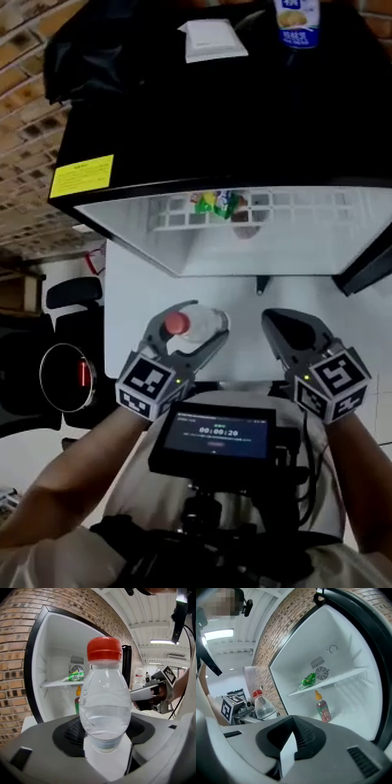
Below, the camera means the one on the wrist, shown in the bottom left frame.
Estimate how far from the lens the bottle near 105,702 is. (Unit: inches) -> The bottle near 105,702 has a depth from the camera of 2.0 in.
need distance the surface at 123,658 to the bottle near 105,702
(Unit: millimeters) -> The estimated distance from the bottle near 105,702 to the surface at 123,658 is 353 mm.
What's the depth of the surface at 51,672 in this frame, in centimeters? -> The surface at 51,672 sits 25.8 cm from the camera.
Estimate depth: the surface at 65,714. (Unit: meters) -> Measured from the camera, the surface at 65,714 is 0.334 m away.
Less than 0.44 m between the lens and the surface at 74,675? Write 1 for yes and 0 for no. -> 1
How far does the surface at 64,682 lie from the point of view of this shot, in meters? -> Measured from the camera, the surface at 64,682 is 0.193 m away.
